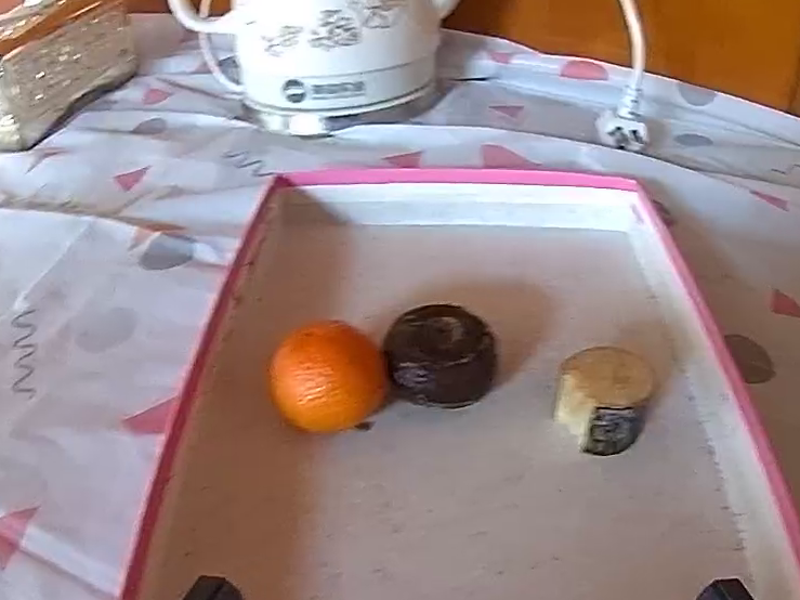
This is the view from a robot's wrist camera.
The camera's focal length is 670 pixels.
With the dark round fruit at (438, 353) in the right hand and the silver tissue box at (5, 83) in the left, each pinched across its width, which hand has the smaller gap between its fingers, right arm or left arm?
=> right arm
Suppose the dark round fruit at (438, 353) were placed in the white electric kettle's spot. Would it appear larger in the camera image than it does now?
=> no
